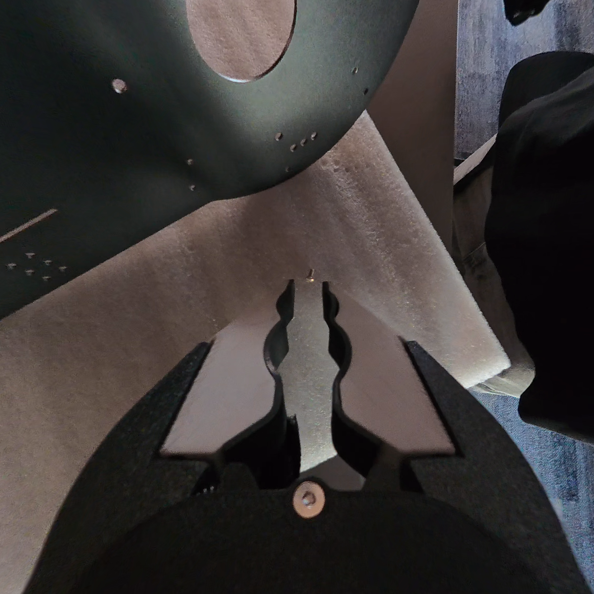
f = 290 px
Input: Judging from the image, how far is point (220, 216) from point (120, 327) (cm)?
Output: It's about 8.4 cm.
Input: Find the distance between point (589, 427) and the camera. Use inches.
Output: Roughly 9.4 in.
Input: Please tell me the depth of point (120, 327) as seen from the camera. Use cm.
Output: It's about 16.4 cm away.
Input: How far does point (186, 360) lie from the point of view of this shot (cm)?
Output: Looks like 8.8 cm.
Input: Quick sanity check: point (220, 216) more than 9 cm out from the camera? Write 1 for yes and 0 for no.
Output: 1
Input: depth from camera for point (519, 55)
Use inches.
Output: Approximately 58.9 in.
